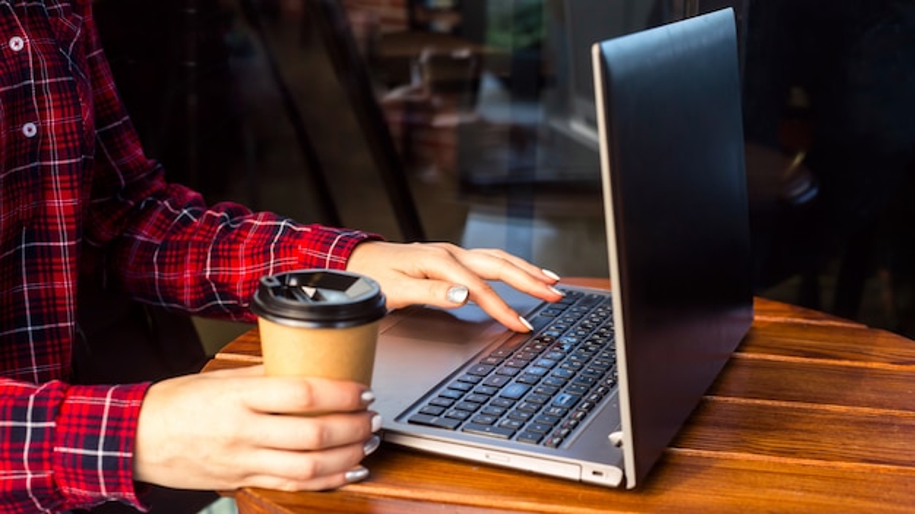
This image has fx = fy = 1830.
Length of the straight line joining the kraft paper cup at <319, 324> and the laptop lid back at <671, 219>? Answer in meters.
0.27

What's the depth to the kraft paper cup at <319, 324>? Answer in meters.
1.11

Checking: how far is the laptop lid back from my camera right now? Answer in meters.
1.24

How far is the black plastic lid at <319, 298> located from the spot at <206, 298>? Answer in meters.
0.51

